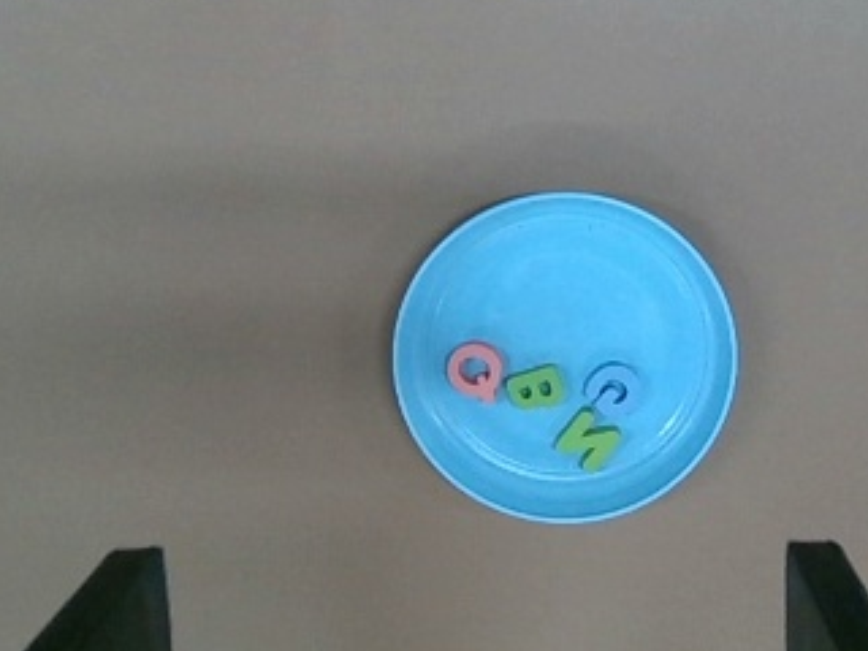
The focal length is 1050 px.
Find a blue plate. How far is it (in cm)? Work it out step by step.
Position in the image: (568, 340)
Opposite edges: (394, 358), (736, 358)
Apparent size = 736 − 394 = 342 px
Physical size ≈ 19.8 cm
Distance = focal length × physical size / apparent size = 1050 × 19.8 / 342 = 60.8 cm
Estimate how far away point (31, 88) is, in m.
0.606
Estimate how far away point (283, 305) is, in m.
0.625
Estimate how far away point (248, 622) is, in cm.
65.7
